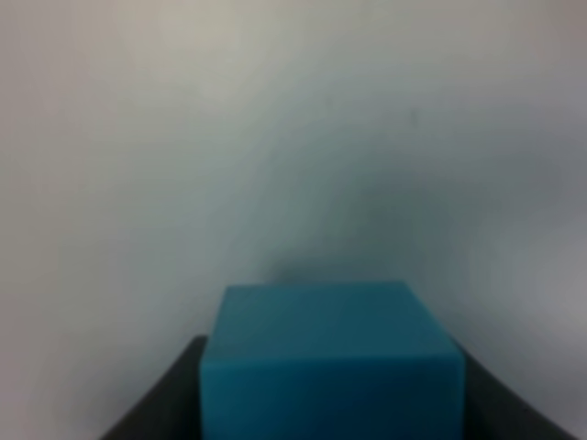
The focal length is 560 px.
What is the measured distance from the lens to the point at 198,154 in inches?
6.14

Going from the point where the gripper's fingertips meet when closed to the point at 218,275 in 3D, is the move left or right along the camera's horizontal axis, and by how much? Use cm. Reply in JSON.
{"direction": "left", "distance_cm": 2.5}

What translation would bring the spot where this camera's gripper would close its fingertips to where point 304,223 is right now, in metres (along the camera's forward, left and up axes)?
(0.043, 0.000, 0.029)

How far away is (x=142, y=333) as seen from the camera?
0.546 ft

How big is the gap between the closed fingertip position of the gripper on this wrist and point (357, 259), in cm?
5.2

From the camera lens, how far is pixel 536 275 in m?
0.171

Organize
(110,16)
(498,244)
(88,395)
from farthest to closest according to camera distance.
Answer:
(498,244), (110,16), (88,395)

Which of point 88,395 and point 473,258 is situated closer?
point 88,395

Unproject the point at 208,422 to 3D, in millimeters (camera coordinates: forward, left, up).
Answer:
(96, 15, -34)

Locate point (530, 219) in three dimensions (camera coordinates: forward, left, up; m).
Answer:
(0.167, -0.070, 0.000)

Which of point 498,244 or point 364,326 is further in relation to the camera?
point 498,244

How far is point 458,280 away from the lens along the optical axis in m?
0.170

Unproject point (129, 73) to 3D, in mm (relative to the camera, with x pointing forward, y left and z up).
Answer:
(150, 44, 39)

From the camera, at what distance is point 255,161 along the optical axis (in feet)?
0.517

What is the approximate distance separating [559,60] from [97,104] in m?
0.127

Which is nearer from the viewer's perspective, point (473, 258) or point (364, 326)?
point (364, 326)

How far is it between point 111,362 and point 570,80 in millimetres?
140

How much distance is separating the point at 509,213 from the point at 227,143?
0.085 m

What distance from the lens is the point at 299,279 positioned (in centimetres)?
16.6

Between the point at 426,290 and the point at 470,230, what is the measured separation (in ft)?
0.072

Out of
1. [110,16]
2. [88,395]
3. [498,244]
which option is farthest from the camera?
[498,244]

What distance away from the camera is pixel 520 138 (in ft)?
0.529

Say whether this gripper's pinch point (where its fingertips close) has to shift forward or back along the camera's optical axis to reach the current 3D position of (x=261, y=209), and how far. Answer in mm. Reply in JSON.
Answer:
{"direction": "forward", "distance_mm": 41}

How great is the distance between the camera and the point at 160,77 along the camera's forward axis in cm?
15.1

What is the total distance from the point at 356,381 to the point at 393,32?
0.098 meters

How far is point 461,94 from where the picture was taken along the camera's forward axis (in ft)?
0.516
